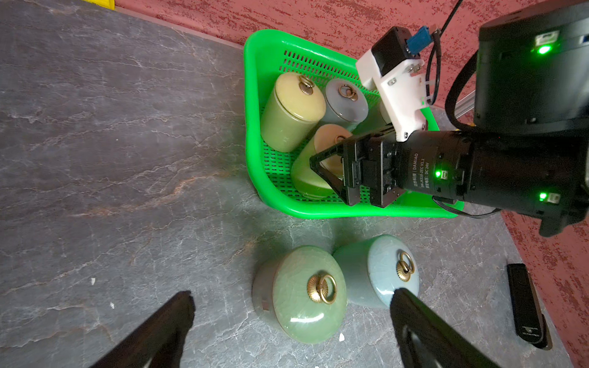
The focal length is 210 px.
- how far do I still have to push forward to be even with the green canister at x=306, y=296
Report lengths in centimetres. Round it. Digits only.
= 6
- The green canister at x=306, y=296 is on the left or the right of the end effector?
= right
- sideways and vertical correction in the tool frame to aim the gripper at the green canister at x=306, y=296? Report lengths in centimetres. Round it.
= right: 1 / down: 8
